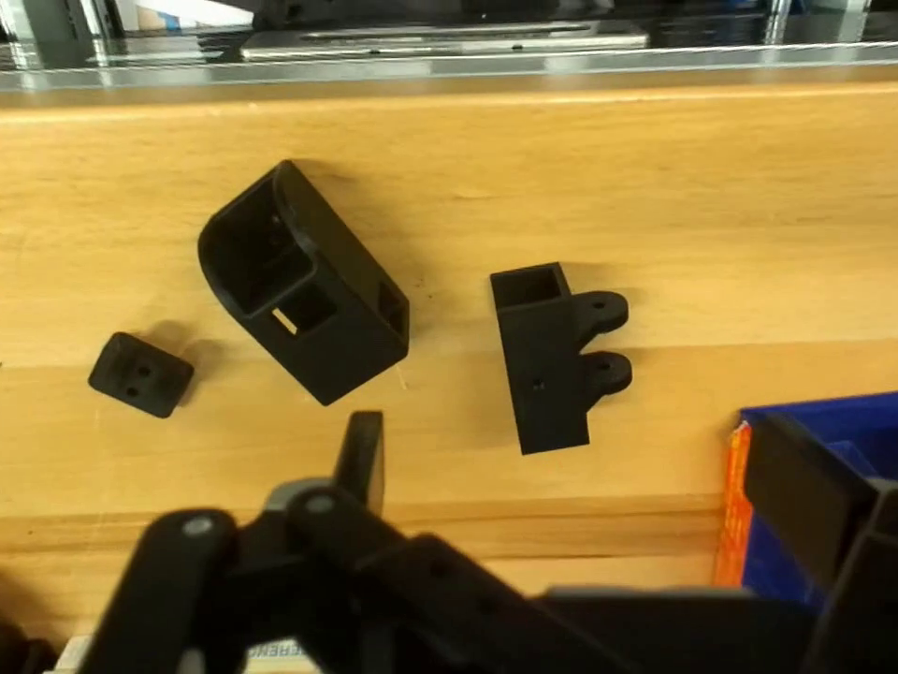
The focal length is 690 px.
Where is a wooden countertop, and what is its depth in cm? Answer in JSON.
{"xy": [820, 225], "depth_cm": 29.6}
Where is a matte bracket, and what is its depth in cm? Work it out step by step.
Location: (542, 361)
Edge pixels: (554, 263), (586, 444)
Size in pixels = √((586 - 554)² + (444 - 263)²) = 184 px
Real size ≈ 8.3 cm
Distance from the camera = focal length · real size / size in pixels = 690 · 8.3 / 184 = 31.1 cm
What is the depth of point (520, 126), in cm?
27.0
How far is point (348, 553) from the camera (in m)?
0.101
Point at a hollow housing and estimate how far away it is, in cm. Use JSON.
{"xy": [348, 323], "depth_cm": 26.2}
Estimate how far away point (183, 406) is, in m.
0.336
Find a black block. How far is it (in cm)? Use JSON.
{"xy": [141, 377], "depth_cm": 31.0}
